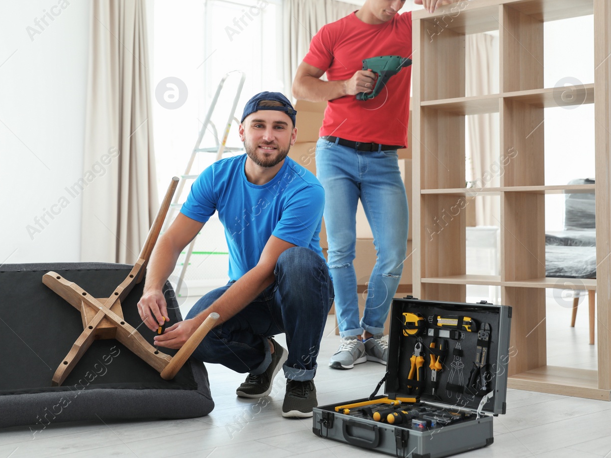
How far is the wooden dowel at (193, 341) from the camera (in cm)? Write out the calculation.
Edges: (216, 312), (163, 379)
Physical size ≈ 21.3 cm
Size in the image = √((216 - 163)² + (379 - 312)²) = 85 px
Focal length ≈ 670 px
Distance = focal length · physical size / size in the image = 670 · 21.3 / 85 = 167.9 cm
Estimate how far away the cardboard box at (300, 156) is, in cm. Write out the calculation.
Edges: (313, 141), (313, 174)
Physical size ≈ 18.9 cm
Size in the image = 174 - 141 = 33 px
Distance = focal length · physical size / size in the image = 670 · 18.9 / 33 = 383.7 cm
